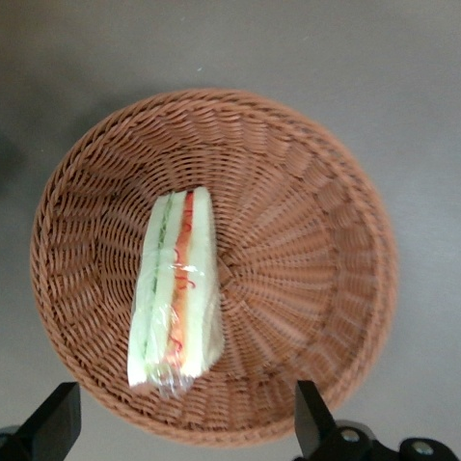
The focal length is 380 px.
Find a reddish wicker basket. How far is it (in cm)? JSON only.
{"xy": [313, 193], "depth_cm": 31.8}
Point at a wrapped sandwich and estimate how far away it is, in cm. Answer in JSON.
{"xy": [176, 290], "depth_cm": 26.1}
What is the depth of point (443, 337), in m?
0.34
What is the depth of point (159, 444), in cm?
39.0
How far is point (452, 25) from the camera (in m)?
0.29
